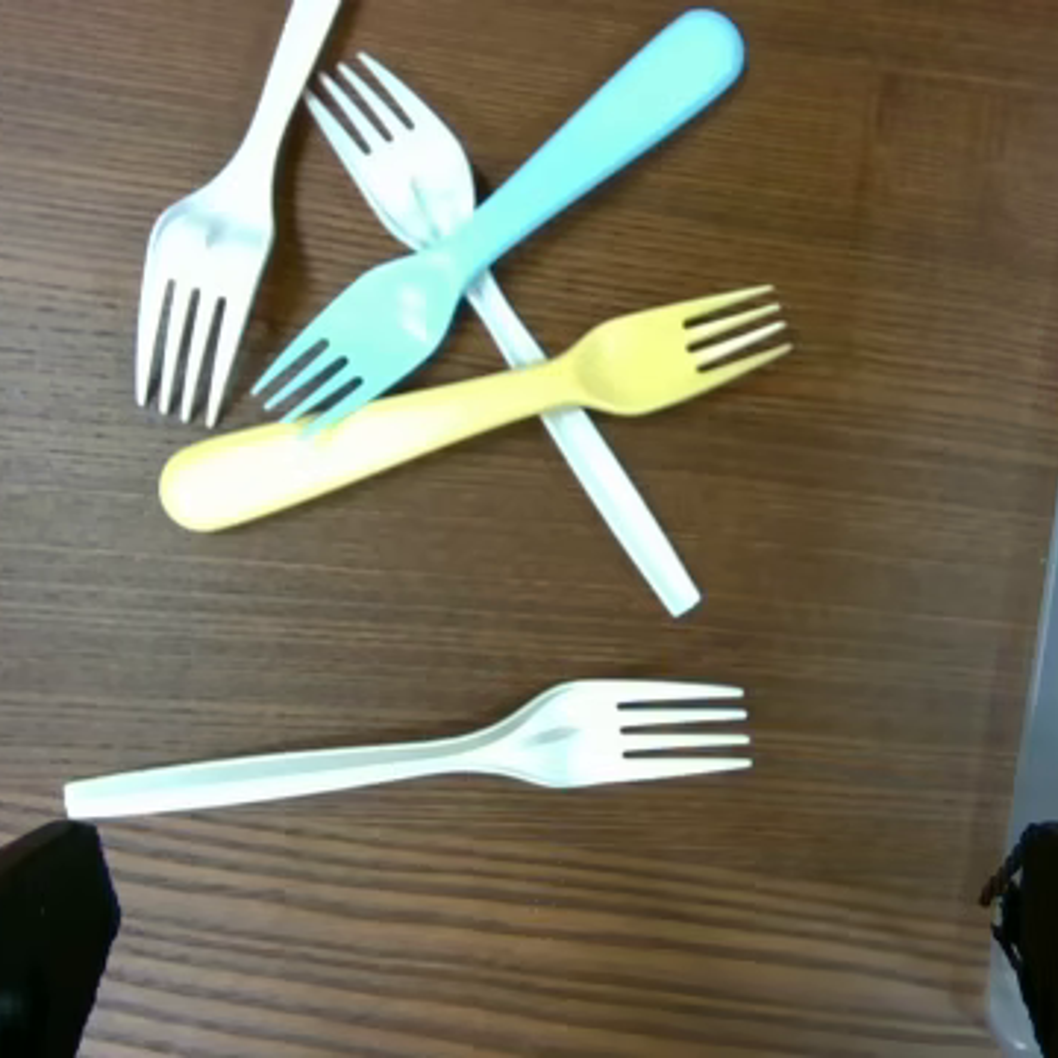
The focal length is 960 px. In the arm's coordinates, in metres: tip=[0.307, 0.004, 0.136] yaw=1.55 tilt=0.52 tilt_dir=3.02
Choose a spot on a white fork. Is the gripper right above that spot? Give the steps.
White fork: pixel (562, 747)
Spot straight below the gripper: (529, 700)
Error right in the image ≈ 0.009 m
Error up in the image ≈ -0.012 m
Image right, in the arm's axes = (cos(yaw), sin(yaw)) = (cos(1.55), sin(1.55)) = (0.021, 1.000)
Image up, in the arm's axes = (-sin(yaw), cos(yaw)) = (-1.000, 0.021)
Move = error right · image right + error up · image up = 0.009 · (0.021, 1.000) + (-0.012) · (-1.000, 0.021) = (0.012, 0.009) m
New position = tip + move = (0.307, 0.004) + (0.012, 0.009) = (0.319, 0.013) m
Length of the move = √(0.012² + 0.009²) = 0.015 m
Lined up (within 0.02 m)? 0.015 < 0.02, so yes
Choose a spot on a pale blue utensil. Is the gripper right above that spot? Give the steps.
Pale blue utensil: pixel (374, 336)
Spot straight below the gripper: (529, 700)
Error right in the image ≈ -0.038 m
Error up in the image ≈ 0.089 m
Image right, in the arm's axes = (cos(yaw), sin(yaw)) = (cos(1.55), sin(1.55)) = (0.021, 1.000)
Image up, in the arm's axes = (-sin(yaw), cos(yaw)) = (-1.000, 0.021)
Move = error right · image right + error up · image up = -0.038 · (0.021, 1.000) + 0.089 · (-1.000, 0.021) = (-0.090, -0.036) m
New position = tip + move = (0.307, 0.004) + (-0.090, -0.036) = (0.217, -0.032) m
Length of the move = √((-0.090)² + (-0.036)²) = 0.097 m
Lined up (within 0.02 m)? 0.097 ≥ 0.02, so no
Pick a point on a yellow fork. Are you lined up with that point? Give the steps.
Yellow fork: pixel (630, 371)
Spot straight below the gripper: (529, 700)
Error right in the image ≈ 0.025 m
Error up in the image ≈ 0.084 m
Image right, in the arm's axes = (cos(yaw), sin(yaw)) = (cos(1.55), sin(1.55)) = (0.021, 1.000)
Image up, in the arm's axes = (-sin(yaw), cos(yaw)) = (-1.000, 0.021)
Move = error right · image right + error up · image up = 0.025 · (0.021, 1.000) + 0.084 · (-1.000, 0.021) = (-0.083, 0.027) m
New position = tip + move = (0.307, 0.004) + (-0.083, 0.027) = (0.224, 0.031) m
Length of the move = √((-0.083)² + 0.027²) = 0.087 m
Lined up (within 0.02 m)? 0.087 ≥ 0.02, so no
